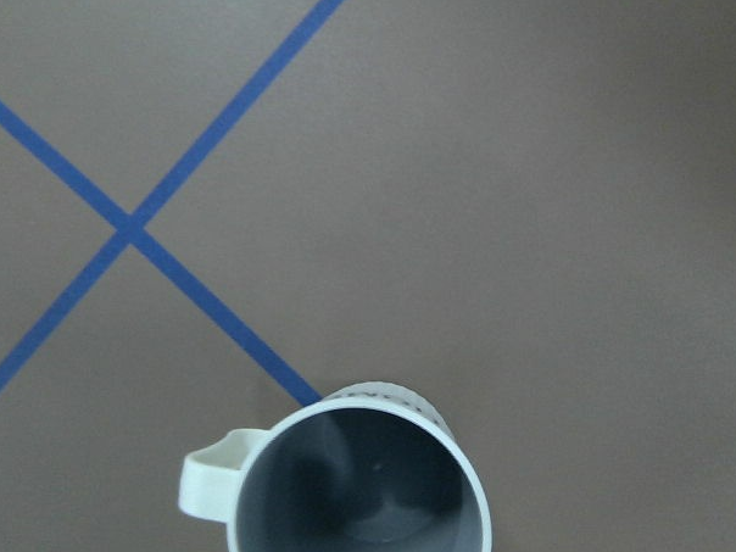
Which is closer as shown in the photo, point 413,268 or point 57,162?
point 413,268

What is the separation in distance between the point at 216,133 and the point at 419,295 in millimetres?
135

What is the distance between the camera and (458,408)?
27.0 centimetres

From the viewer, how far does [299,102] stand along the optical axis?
0.29 metres

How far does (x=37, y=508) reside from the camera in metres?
0.28

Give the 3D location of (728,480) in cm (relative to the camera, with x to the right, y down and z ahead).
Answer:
(16.4, 9.3, 25.6)

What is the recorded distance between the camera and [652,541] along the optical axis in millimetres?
257

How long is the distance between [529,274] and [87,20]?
0.890 ft

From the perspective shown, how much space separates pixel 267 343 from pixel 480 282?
110mm

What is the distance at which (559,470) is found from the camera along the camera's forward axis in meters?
0.26

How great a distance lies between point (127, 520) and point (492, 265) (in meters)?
0.22

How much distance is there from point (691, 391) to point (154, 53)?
0.32m

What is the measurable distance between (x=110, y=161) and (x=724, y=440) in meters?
0.33

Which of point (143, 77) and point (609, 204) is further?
point (143, 77)

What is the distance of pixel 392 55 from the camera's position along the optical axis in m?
0.29

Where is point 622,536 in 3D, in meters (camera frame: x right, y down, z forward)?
(0.116, 0.120, 0.258)

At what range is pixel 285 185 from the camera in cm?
28.8

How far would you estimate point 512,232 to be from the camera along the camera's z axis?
276 mm

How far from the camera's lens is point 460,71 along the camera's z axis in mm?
285

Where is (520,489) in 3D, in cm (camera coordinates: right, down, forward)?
(7.2, 10.0, 26.4)

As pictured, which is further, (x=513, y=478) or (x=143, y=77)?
(x=143, y=77)
